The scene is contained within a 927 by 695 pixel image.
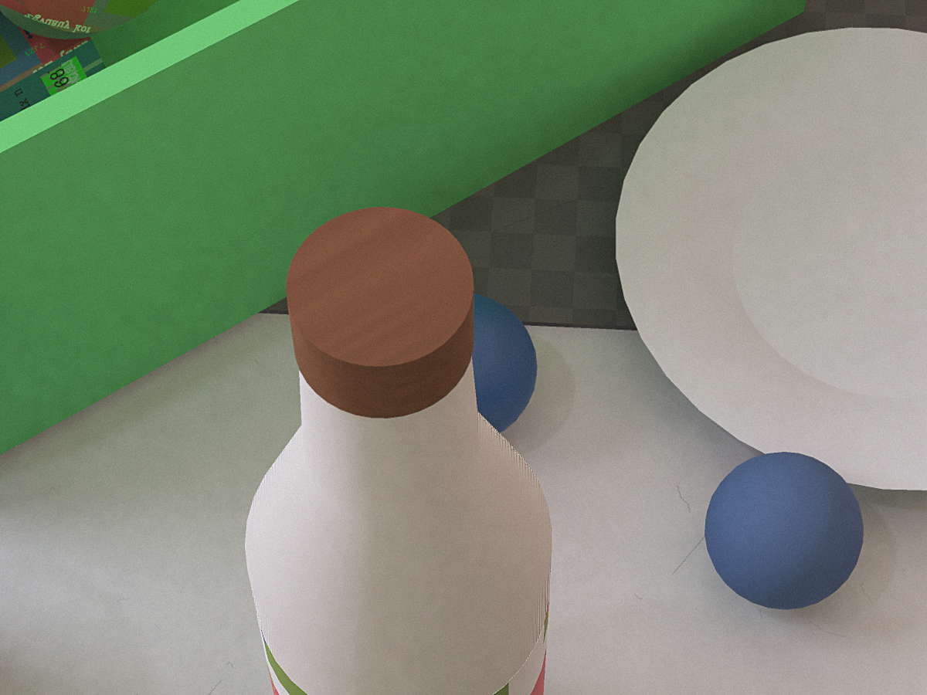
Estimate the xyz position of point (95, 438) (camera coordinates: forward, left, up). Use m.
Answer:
(0.608, 0.099, -0.024)

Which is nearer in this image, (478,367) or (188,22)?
(478,367)

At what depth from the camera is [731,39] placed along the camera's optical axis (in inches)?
26.16

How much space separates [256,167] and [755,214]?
15.0cm

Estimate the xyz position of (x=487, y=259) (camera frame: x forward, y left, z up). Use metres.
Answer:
(0.633, -0.007, 0.025)

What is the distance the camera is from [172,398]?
614 millimetres

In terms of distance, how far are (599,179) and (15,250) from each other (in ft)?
0.603

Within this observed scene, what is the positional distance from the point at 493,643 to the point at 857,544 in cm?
16.2

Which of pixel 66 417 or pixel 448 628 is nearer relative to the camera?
pixel 448 628

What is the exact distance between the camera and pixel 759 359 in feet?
1.992

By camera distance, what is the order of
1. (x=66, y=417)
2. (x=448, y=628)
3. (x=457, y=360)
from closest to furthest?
(x=457, y=360) < (x=448, y=628) < (x=66, y=417)

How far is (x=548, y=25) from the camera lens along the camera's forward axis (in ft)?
1.967

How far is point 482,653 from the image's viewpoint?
0.426m

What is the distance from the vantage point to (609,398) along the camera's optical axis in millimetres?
613

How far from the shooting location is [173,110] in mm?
532

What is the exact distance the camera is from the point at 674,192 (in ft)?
2.066

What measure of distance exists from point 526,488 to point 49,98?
0.523 feet
